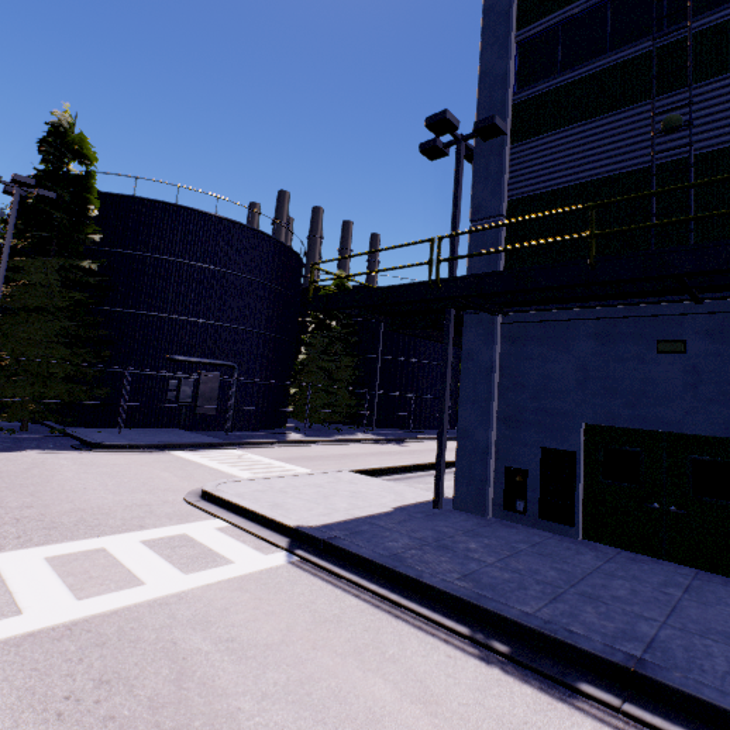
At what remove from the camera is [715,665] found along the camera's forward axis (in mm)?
5044

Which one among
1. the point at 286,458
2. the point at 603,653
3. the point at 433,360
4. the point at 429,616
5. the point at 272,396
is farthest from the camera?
the point at 433,360

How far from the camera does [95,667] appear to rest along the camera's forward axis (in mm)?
4842

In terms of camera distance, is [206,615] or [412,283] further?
[412,283]

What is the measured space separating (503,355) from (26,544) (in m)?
10.1

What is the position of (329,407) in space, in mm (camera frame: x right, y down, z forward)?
(-2553, 2987, 33301)

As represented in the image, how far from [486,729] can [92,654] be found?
4045 millimetres

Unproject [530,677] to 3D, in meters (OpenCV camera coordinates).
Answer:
(1.83, 3.40, 5.10)

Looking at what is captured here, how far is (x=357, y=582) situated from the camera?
23.5 feet

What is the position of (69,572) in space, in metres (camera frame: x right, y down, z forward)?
(-4.28, 2.99, 6.97)

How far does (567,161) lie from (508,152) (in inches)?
65.6

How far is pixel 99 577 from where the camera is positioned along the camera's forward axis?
22.6 feet

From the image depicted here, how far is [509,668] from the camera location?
5235 mm

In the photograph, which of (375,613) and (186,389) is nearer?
(375,613)

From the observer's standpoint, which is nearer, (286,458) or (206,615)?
(206,615)

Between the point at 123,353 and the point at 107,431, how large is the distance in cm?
453

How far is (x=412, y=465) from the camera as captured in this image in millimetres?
18269

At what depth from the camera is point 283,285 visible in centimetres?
3003

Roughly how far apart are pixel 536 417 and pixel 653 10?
30.3 ft

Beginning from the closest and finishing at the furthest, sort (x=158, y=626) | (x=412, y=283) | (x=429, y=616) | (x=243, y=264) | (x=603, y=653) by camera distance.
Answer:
(x=603, y=653) < (x=158, y=626) < (x=429, y=616) < (x=412, y=283) < (x=243, y=264)

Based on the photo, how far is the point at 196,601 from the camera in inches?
250

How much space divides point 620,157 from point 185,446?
1840 centimetres

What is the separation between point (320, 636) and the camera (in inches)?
223
